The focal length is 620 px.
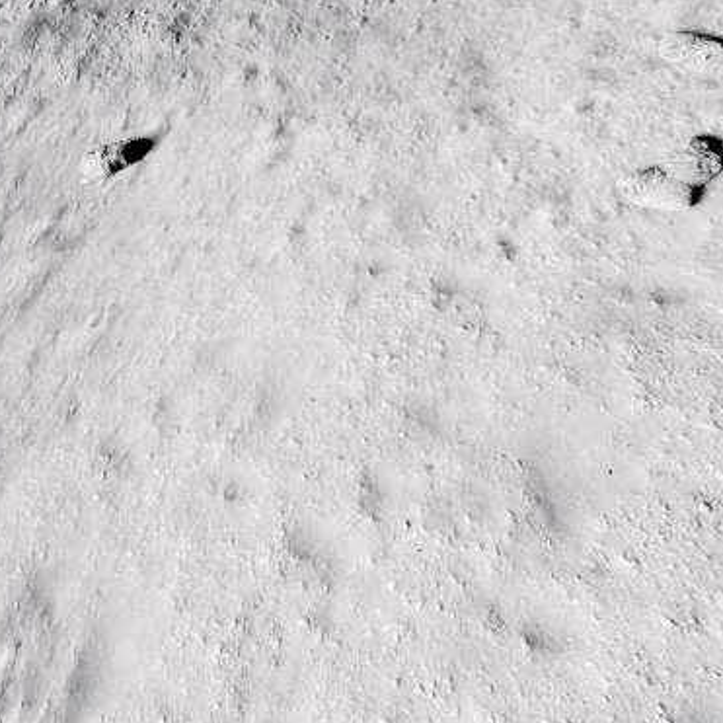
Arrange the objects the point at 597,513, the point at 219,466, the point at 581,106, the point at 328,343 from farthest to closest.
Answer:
the point at 581,106 > the point at 328,343 > the point at 219,466 > the point at 597,513

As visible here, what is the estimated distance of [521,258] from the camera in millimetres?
8977

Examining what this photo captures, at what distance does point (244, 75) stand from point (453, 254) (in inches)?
407

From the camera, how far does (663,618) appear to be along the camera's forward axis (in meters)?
5.79

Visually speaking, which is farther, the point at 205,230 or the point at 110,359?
the point at 205,230

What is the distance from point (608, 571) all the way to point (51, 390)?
9.87 meters

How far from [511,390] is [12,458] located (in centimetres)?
861

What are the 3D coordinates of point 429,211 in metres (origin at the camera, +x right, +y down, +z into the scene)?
(1.13, -2.57, 10.44)

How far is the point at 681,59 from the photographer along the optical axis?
9.95 m

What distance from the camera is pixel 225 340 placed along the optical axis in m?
10.5

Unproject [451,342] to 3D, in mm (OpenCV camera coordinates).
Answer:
(1189, -299, 8571)

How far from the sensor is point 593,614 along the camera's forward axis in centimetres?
602

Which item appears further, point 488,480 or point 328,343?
point 328,343

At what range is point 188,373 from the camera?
10396 mm

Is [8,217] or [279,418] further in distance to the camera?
[8,217]

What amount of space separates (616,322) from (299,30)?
1349 cm

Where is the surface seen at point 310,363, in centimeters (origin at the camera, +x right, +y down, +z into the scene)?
(-79, 0, 941)

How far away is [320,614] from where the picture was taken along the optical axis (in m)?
7.04

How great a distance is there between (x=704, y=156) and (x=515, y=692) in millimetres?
7041

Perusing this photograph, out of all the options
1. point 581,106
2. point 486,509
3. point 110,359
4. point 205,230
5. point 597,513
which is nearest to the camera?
point 597,513

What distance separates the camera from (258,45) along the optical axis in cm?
1704

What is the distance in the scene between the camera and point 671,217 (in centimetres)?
834

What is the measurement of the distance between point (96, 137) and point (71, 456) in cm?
1129
